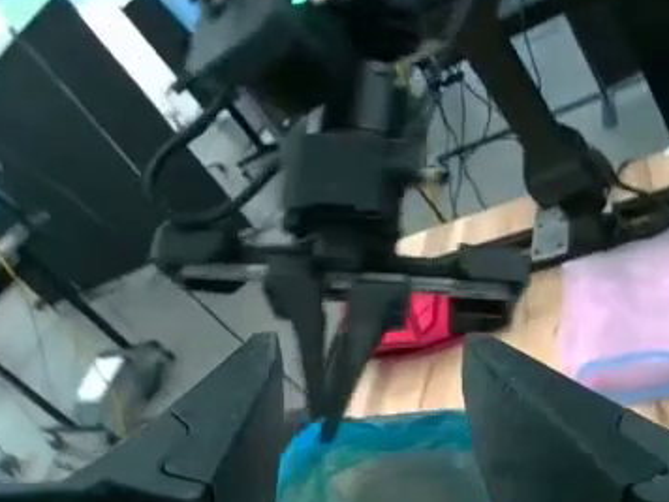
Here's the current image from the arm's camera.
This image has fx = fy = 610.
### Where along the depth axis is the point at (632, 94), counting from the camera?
about 2416 millimeters

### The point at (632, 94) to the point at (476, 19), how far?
about 2146 millimeters

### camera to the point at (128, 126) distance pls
about 3428 millimeters

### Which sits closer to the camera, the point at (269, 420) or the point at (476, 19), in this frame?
the point at (269, 420)

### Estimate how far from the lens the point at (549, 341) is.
about 710 millimeters

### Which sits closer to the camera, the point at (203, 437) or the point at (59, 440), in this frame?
the point at (203, 437)

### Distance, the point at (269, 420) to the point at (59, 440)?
about 3502 millimeters

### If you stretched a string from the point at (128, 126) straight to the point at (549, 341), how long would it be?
about 3169 millimeters

